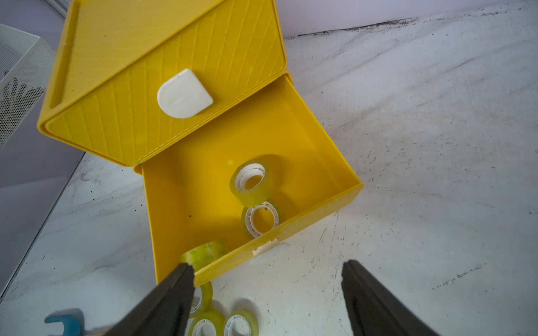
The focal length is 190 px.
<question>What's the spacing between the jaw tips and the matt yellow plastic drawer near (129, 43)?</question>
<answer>Distance from the fingertips to the matt yellow plastic drawer near (129, 43): 18.0 cm.</answer>
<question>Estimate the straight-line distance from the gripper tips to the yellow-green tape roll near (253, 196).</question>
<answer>The yellow-green tape roll near (253, 196) sits 10.0 cm from the gripper's fingertips.</answer>
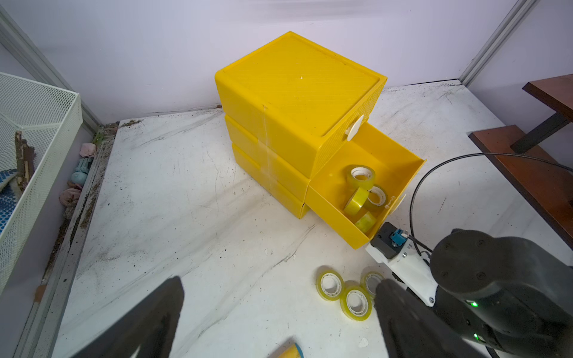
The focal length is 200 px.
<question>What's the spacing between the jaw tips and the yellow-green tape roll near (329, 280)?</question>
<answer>Distance from the fingertips to the yellow-green tape roll near (329, 280): 31.6 cm.</answer>
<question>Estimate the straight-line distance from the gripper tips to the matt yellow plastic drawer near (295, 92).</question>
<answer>The matt yellow plastic drawer near (295, 92) sits 26.1 cm from the gripper's fingertips.</answer>
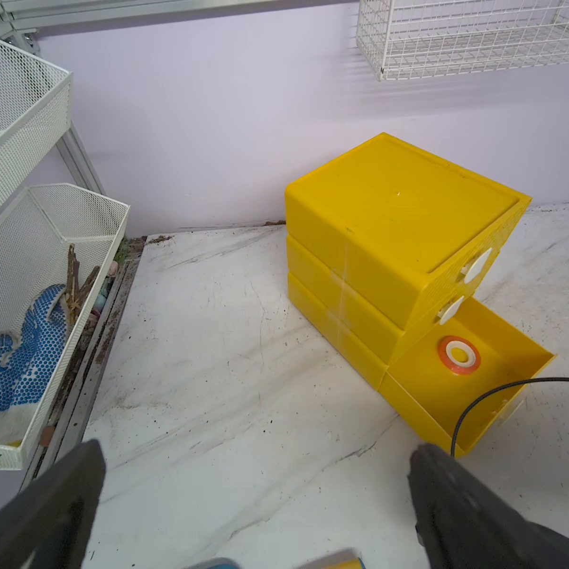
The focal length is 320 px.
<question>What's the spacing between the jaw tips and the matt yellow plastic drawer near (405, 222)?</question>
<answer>Distance from the fingertips to the matt yellow plastic drawer near (405, 222): 31.3 cm.</answer>
